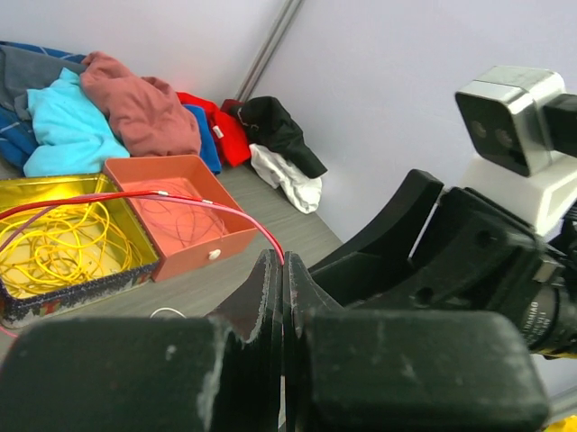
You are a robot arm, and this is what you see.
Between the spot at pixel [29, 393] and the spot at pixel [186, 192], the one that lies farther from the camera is the spot at pixel [186, 192].
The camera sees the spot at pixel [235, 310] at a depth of 8.3cm.
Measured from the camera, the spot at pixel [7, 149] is 48.7cm away.
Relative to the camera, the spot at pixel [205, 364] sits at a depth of 3.1cm.
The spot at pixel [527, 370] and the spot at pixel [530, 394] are 0.2cm apart.
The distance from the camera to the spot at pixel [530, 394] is 3.0cm.
